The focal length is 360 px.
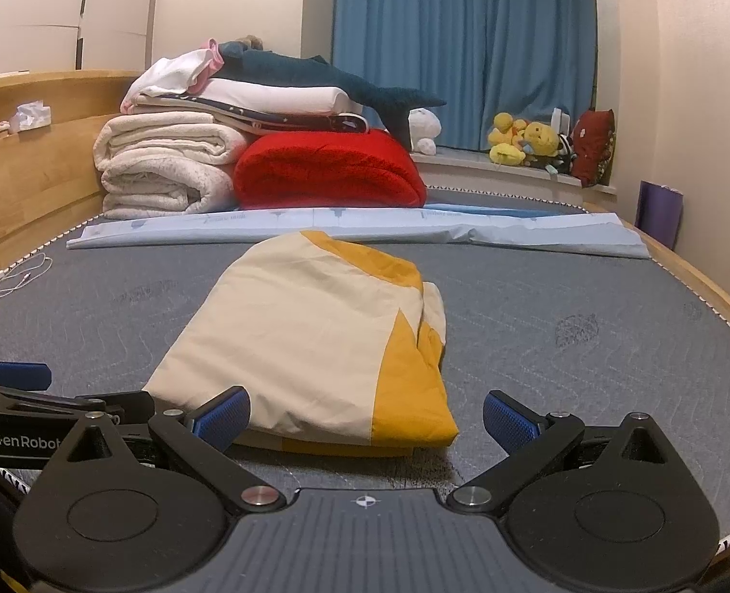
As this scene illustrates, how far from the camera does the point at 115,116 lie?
1079 mm

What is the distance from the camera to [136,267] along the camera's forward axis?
0.731 metres

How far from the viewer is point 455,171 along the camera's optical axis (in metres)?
1.450

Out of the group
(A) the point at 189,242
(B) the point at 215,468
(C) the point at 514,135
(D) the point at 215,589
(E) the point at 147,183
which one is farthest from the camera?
(C) the point at 514,135

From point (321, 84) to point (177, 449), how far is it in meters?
1.249

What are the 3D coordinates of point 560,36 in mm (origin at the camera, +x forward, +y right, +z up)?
(1571, 1214, 1652)

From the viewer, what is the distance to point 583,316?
1.920ft

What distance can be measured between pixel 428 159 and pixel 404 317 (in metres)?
1.186

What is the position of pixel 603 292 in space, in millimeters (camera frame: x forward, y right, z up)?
(675, 529, 13)

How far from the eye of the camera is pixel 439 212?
103.0 cm

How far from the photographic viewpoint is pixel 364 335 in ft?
1.346

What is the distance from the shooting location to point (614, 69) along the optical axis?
3.753 ft

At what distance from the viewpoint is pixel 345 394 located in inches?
12.28

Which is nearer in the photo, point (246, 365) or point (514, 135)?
point (246, 365)

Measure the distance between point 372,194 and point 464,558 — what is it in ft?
3.398

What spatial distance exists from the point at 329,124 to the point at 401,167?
281 mm

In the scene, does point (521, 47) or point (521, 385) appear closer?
point (521, 385)

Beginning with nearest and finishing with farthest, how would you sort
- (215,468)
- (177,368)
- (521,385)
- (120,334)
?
1. (215,468)
2. (177,368)
3. (521,385)
4. (120,334)

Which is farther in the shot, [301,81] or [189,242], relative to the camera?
[301,81]

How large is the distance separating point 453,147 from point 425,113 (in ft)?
1.964

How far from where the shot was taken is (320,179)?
998mm

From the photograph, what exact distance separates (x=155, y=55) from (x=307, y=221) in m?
1.389

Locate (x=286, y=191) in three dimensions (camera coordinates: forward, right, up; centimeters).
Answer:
(102.5, -23.3, 31.3)
